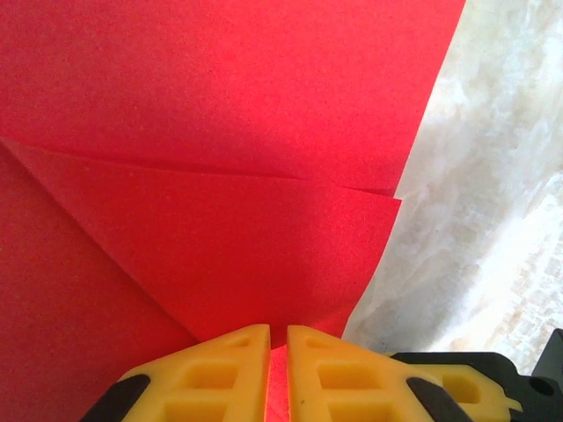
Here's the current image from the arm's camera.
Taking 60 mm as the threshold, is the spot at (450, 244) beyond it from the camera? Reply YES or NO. YES
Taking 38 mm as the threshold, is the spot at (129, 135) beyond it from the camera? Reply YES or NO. YES
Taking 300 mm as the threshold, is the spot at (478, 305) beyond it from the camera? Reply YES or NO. NO
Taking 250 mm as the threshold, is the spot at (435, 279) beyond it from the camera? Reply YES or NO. NO
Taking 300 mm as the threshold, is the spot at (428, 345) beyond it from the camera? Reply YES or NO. NO
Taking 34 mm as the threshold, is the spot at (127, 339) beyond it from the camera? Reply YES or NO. YES
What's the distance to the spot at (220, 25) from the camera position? 63 mm
